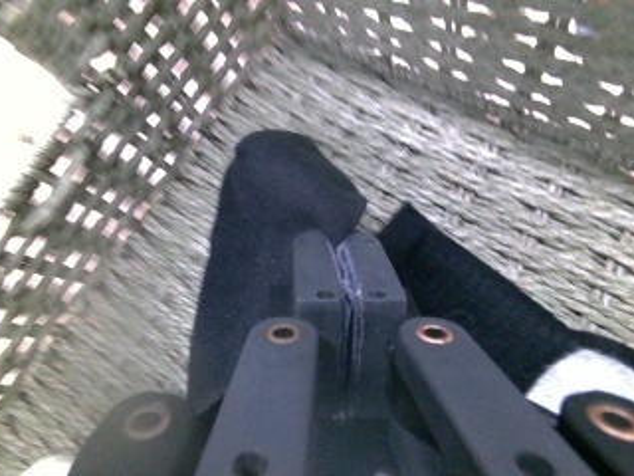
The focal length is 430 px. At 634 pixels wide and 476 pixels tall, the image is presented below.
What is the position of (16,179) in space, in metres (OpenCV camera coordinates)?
(-0.088, -0.017, 0.121)

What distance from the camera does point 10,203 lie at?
0.401ft

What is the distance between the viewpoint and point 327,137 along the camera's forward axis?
17.4cm

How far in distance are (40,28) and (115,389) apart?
12.7cm

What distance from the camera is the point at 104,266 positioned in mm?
174

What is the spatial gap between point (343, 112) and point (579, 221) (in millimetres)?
94

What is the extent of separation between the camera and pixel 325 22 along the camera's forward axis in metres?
0.17

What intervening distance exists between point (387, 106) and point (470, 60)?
0.113 ft

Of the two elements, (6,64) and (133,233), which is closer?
(6,64)

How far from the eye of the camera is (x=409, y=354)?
0.07 m

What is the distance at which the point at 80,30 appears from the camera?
0.11m

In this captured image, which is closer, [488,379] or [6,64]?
[488,379]

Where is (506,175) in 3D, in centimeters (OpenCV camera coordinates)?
(6.8, -2.2, 15.8)

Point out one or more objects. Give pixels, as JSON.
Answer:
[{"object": "black sock", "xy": [276, 233]}]

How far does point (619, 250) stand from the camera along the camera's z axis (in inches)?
5.68

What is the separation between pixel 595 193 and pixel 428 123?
0.06 metres

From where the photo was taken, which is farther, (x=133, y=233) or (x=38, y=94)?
(x=133, y=233)

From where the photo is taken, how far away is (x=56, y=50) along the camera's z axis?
0.364ft
